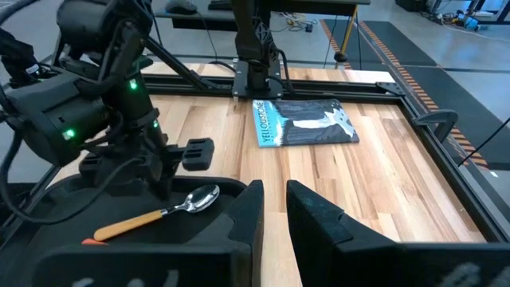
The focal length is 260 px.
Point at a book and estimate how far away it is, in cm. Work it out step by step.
Position in the image: (295, 123)
Edge pixels: (255, 124), (350, 122)
Span in the image = √((350 − 255)² + (124 − 122)²) = 95 px
True span ≈ 22.2 cm
Depth = focal length × true span ÷ span in the image = 260 × 22.2 ÷ 95 = 60.8 cm
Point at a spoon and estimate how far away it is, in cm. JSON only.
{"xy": [202, 196], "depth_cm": 43.2}
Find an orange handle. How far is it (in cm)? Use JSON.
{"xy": [123, 226], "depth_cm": 39.0}
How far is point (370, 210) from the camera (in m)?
0.43
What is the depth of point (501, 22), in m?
4.12
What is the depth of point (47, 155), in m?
0.25
